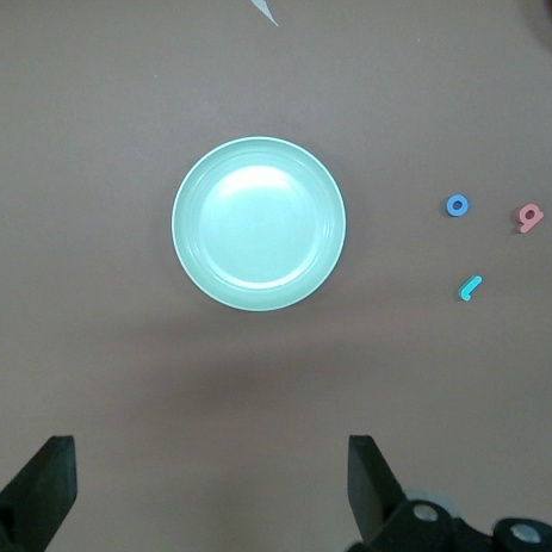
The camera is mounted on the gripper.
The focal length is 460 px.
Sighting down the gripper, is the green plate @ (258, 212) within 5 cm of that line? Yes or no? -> No.
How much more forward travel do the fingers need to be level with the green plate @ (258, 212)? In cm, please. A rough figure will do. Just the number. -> 39
